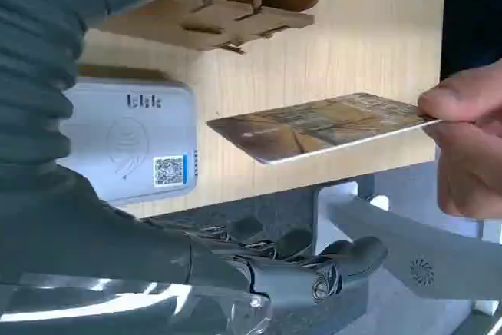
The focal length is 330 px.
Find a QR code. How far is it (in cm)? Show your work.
Pixel: (170, 177)
Edges: (154, 172), (185, 170)
Span in the image = sqrt((185 - 154)^2 + (172 - 170)^2) = 31 px
Physical span: about 2.2 cm
Distance from the camera = focal length * physical span / span in the image = 330 * 2.2 / 31 = 23.4 cm
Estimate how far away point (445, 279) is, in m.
1.114
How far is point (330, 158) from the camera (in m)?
0.405
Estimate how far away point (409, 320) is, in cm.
232.0
